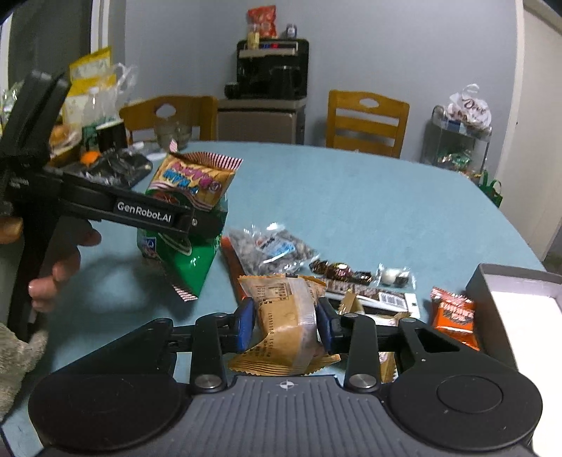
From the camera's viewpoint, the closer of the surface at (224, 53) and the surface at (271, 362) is the surface at (271, 362).
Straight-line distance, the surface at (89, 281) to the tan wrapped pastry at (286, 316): twenty-nine centimetres.
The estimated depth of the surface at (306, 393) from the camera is five centimetres.
